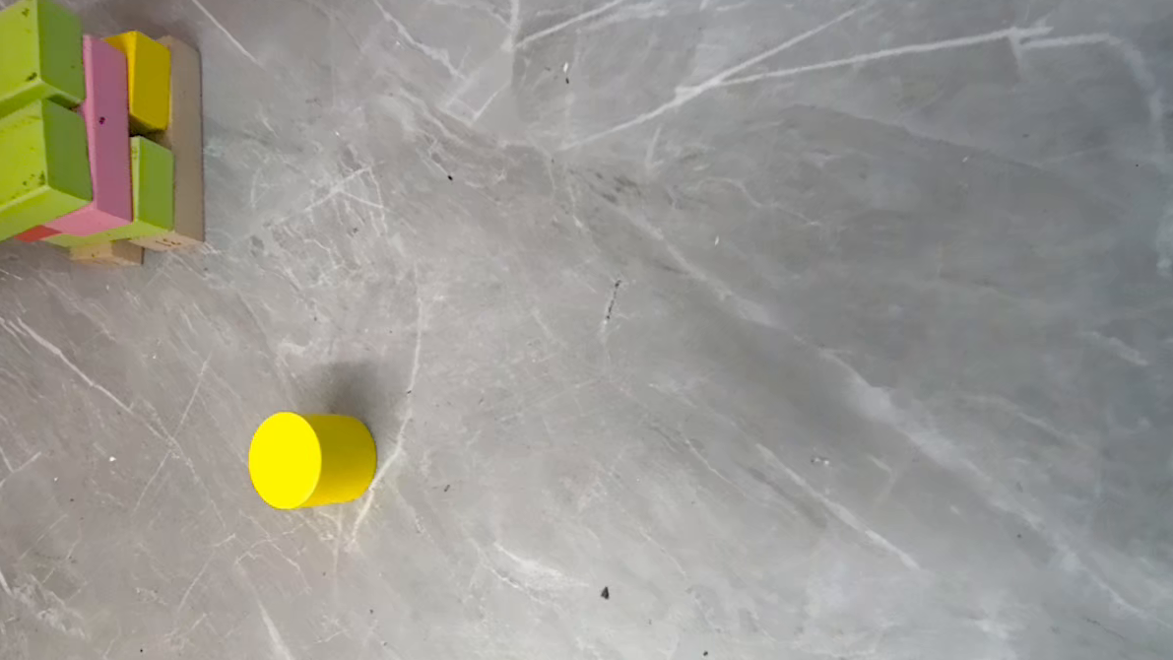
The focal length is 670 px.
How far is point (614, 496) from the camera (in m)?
0.21
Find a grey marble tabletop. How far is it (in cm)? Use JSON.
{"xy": [974, 307], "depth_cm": 18.1}
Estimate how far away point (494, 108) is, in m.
0.23
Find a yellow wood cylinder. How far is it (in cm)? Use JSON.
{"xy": [311, 460], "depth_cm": 21.5}
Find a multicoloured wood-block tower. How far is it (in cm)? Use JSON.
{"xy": [53, 133], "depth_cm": 22.2}
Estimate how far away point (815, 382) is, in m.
0.19
